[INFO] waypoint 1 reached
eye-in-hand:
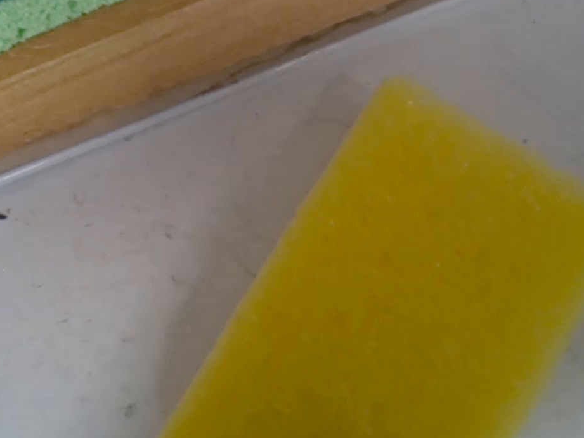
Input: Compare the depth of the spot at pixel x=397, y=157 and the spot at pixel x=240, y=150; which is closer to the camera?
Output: spot at pixel x=397, y=157
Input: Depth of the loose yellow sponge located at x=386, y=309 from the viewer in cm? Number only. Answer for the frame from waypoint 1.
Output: 10.6
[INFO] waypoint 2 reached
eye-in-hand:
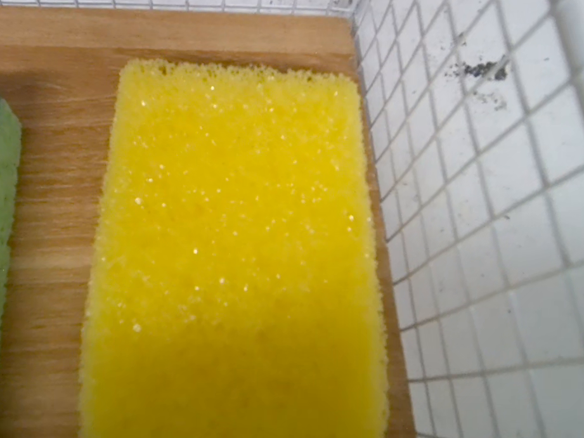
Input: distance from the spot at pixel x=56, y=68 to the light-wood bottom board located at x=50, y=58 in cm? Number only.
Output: 0.4
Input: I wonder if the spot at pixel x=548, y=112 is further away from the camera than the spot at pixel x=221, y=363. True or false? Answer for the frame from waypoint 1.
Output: true
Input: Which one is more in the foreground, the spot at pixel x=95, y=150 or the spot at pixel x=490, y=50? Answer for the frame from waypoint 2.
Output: spot at pixel x=490, y=50
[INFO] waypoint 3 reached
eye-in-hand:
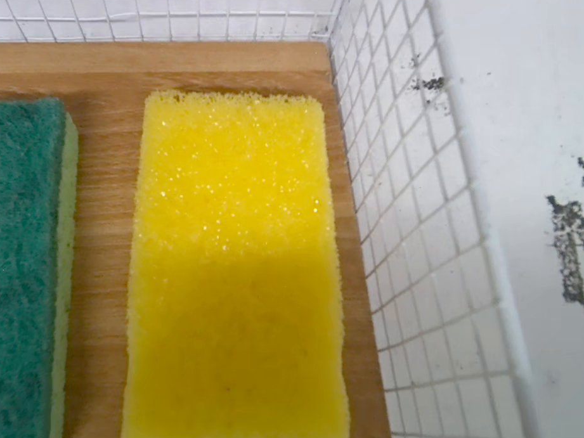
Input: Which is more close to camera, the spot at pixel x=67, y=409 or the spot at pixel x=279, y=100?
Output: spot at pixel x=67, y=409
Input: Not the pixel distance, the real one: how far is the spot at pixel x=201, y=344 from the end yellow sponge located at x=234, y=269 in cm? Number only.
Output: 2.5
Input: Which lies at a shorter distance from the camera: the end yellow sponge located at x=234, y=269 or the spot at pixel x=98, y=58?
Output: end yellow sponge located at x=234, y=269
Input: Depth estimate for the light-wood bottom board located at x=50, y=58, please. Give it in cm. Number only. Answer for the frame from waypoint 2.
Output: 13.2
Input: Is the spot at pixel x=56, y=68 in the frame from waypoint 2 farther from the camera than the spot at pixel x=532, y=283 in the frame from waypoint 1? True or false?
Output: true
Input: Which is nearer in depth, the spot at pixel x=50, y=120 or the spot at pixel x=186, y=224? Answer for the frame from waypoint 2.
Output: spot at pixel x=186, y=224
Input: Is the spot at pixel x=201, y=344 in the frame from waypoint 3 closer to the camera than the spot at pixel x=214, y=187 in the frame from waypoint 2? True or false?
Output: false
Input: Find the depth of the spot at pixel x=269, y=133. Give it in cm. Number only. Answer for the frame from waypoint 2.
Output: 11.4
